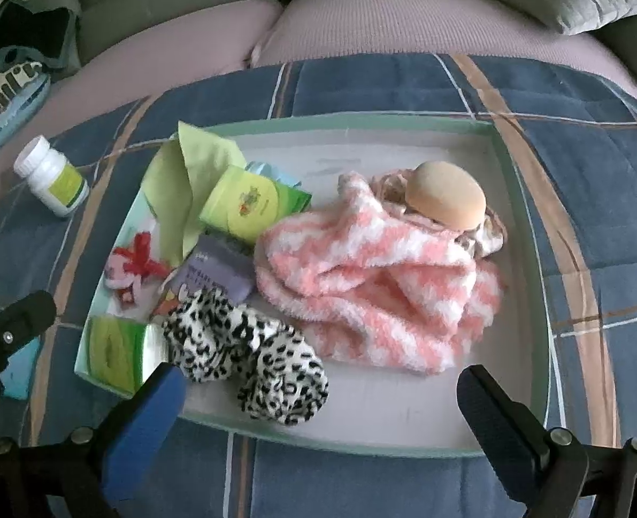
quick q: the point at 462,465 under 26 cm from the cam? yes
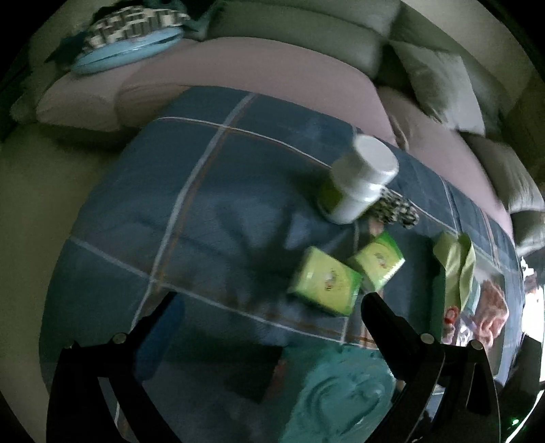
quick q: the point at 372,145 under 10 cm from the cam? no
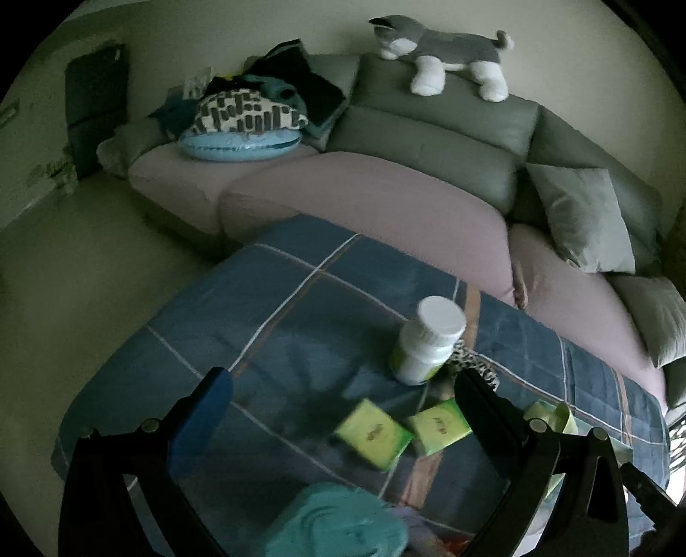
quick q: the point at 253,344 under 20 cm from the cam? no
